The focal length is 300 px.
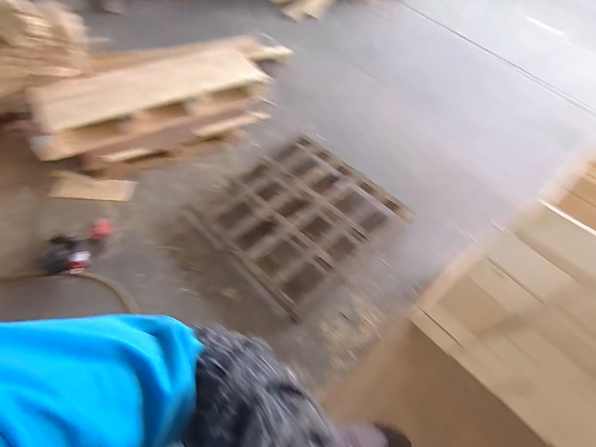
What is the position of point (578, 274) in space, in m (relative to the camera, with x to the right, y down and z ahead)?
(0.735, 0.133, 0.796)

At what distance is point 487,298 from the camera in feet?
3.26

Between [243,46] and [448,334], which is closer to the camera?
[448,334]

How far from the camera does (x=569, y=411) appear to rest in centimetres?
97.2

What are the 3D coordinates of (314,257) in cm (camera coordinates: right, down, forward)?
(7.7, 16.7, 148.4)

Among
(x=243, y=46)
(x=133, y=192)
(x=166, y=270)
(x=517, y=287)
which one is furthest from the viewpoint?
(x=243, y=46)

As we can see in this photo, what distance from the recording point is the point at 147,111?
1887mm

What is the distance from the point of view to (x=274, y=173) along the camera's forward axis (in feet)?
5.99

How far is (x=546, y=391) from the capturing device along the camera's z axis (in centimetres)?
100.2

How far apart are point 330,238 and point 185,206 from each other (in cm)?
84.7

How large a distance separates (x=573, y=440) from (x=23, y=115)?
3.04m

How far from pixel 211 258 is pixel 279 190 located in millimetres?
570

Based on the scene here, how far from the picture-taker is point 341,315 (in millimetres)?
1450

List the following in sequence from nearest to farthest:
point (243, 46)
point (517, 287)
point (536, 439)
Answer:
point (517, 287) < point (536, 439) < point (243, 46)

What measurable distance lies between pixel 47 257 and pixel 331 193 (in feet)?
4.85

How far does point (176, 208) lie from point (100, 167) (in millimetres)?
526

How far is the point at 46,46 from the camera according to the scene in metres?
1.98

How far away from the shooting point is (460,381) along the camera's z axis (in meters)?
1.19

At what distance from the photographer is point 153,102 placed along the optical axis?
6.663 feet

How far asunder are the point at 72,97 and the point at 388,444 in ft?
7.83

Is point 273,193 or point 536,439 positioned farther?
point 273,193

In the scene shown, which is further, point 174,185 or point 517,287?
point 174,185

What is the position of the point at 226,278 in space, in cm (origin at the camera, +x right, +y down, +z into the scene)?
(-37.2, 28.1, 157.1)
